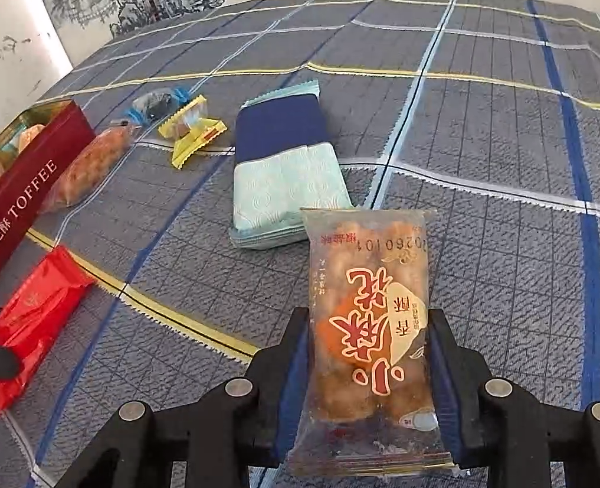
Q: What distance is the point at 502,446 from the camera at? I need it in mm. Format: JSON
A: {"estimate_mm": 55}
Q: What's the distance between the point at 502,446 and the point at 585,40? I need it in mm. Format: JSON
A: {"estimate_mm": 392}
Q: Given 100 mm, is the point at 294,134 nearer the camera than that? Format: JSON
A: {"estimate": false}
Q: Of the point at 288,425 and the point at 84,76, which has the smaller depth? Format: JSON
A: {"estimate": "point at 288,425"}
